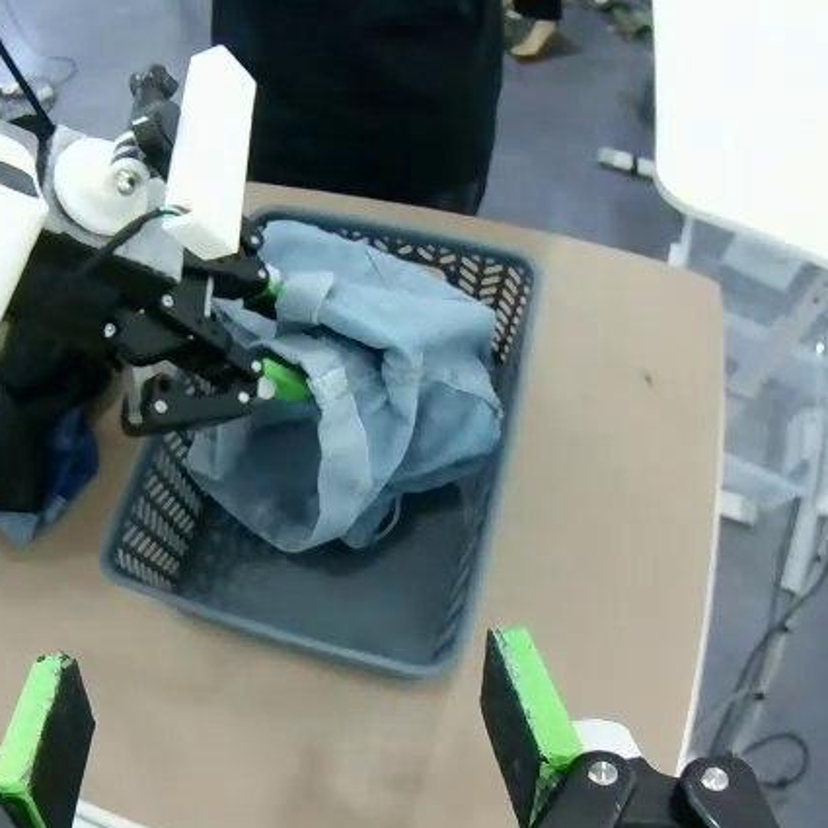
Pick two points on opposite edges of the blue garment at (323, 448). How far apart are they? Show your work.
Physical size ≈ 21.5 cm
Edges: (280, 548), (405, 263)
Size in pixels = √((405 − 280)² + (548 − 263)²) = 311 px
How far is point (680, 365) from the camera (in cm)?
56.8
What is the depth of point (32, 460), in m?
0.512
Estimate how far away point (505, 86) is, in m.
2.007
